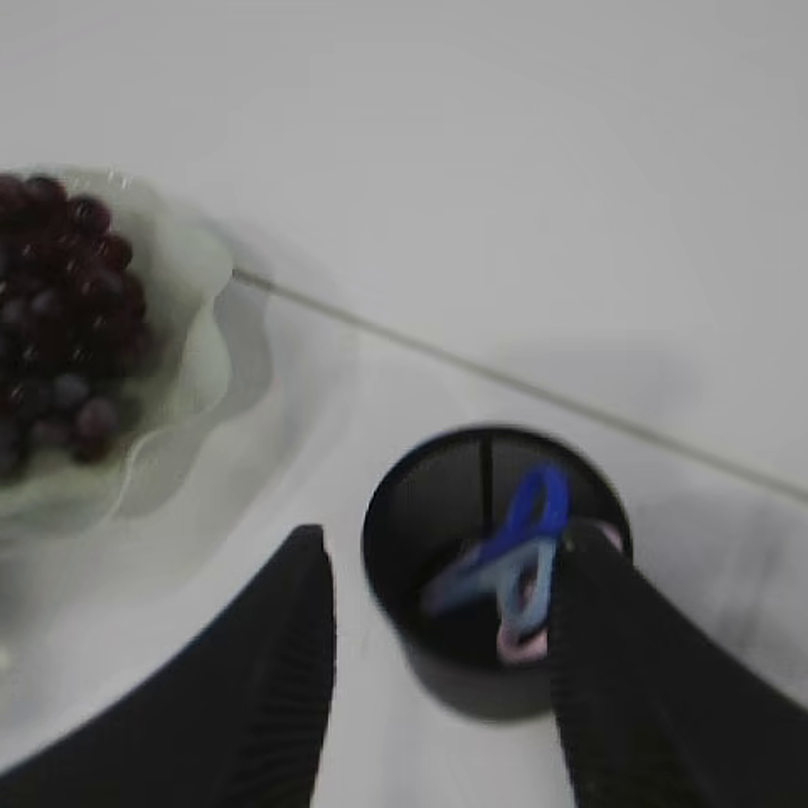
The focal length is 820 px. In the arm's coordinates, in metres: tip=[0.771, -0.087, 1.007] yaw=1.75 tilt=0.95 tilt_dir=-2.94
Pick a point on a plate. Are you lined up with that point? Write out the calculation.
Plate: at (192, 268)
Spot straight below the gripper: (448, 735)
Gap right in the picture ≈ -0.121 m
Gap up in the picture ≈ 0.210 m
Picture right, in the arm's axes = (cos(yaw), sin(yaw)) = (cos(1.75), sin(1.75)) = (-0.178, 0.984)
Picture up, in the arm's axes = (-sin(yaw), cos(yaw)) = (-0.984, -0.178)
Move = gap right × picture right + gap up × picture up = -0.121 × (-0.178, 0.984) + 0.210 × (-0.984, -0.178) = (-0.185, -0.156) m
Goal = tip + move = (0.771, -0.087) + (-0.185, -0.156) = (0.586, -0.243) m
Distance to move = √((-0.185)² + (-0.156)²) = 0.242 m
Lined up (within 0.02 m)? 0.242 ≥ 0.02, so no
